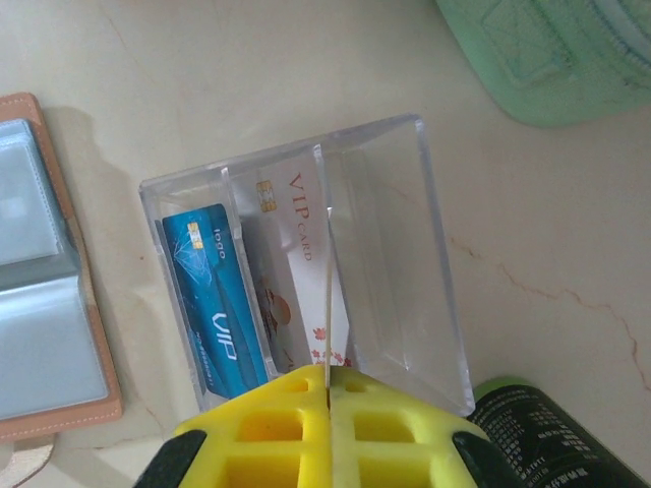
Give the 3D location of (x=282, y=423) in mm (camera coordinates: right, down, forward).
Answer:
(-7, 32, 71)

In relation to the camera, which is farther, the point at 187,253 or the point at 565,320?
the point at 565,320

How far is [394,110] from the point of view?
0.183 meters

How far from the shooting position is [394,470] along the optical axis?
0.192 feet

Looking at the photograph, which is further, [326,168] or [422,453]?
[326,168]

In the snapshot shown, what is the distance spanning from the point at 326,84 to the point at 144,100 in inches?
3.28

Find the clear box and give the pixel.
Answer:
[397,254]

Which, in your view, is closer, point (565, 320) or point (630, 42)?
point (630, 42)

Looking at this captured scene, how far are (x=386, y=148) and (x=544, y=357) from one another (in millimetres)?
130

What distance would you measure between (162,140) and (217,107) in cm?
3.0

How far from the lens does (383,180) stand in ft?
0.612

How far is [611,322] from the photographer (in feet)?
0.642

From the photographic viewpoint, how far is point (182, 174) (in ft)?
0.592

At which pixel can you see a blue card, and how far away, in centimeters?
(217,305), 16.4 centimeters

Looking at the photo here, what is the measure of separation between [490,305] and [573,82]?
0.343ft

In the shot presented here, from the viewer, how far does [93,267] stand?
0.630 feet

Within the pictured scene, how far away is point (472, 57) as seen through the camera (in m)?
0.171

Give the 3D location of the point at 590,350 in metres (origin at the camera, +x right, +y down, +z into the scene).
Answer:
(0.133, 0.053, 0.197)

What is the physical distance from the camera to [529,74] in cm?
14.4

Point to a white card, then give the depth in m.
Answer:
(291, 264), 0.149 m
